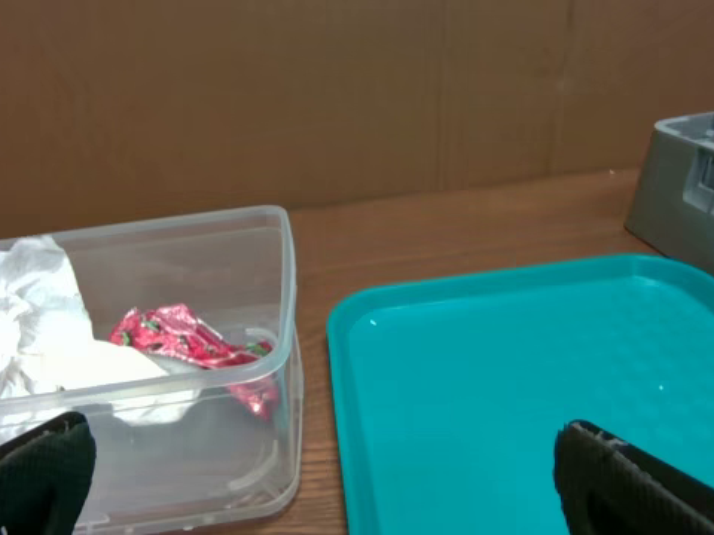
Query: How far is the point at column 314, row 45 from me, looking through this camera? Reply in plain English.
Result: Roughly 20.7 in.
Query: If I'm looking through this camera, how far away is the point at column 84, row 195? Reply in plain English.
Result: It's about 23.5 in away.
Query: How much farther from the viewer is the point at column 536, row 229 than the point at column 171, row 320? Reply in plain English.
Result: That's about 6.7 in.
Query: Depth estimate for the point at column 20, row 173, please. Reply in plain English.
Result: 22.7 in, roughly.
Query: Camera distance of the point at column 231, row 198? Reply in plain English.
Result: Looks like 24.0 in.
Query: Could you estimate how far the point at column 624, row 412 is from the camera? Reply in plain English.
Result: It's 11.8 in away.
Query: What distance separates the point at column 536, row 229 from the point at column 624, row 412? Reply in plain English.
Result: That's roughly 10.0 in.
